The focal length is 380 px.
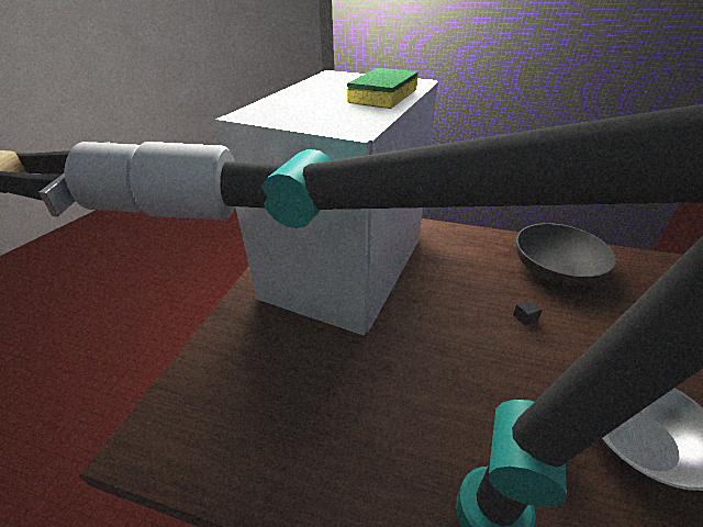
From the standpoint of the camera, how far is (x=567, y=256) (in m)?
0.719

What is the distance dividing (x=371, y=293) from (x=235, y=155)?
26.1cm

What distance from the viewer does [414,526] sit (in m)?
0.384

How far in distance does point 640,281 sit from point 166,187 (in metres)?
0.760

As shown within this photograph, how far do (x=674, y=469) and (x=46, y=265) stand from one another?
2539 mm

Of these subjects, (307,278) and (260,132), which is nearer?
(260,132)

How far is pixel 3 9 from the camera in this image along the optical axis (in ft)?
5.932

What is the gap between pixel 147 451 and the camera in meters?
0.446

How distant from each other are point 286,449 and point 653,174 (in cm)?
43.5

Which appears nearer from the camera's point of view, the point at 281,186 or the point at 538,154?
the point at 538,154

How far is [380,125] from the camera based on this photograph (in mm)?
437

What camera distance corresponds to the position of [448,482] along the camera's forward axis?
0.416m

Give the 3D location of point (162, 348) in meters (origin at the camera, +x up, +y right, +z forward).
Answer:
(-0.350, -0.778, 1.560)

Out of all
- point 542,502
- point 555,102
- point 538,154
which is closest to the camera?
point 538,154

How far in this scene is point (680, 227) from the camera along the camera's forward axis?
7.255ft

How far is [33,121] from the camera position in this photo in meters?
2.035

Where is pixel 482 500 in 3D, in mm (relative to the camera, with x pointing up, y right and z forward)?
(-221, 122, 354)
